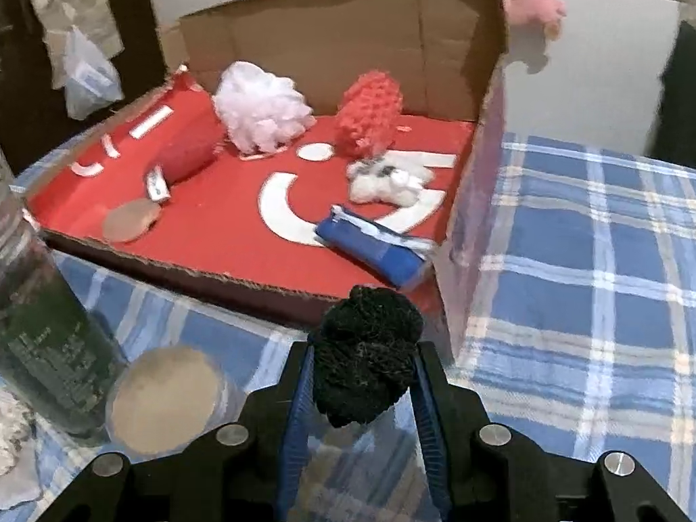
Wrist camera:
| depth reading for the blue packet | 0.232 m |
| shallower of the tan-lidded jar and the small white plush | The tan-lidded jar |
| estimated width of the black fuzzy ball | 0.028 m |
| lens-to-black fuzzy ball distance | 0.109 m |
